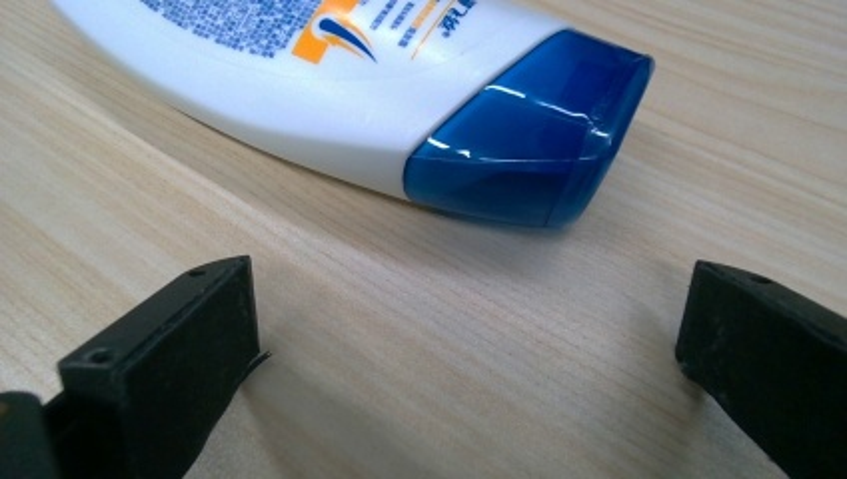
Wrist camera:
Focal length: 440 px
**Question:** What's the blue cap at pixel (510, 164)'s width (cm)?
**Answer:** 3.0cm

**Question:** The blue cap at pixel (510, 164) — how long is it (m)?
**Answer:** 0.045m

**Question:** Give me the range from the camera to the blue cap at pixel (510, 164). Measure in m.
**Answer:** 0.089m

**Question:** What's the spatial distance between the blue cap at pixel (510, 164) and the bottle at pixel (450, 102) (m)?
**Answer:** 0.018m

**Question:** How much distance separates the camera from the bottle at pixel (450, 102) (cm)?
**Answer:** 8.9cm

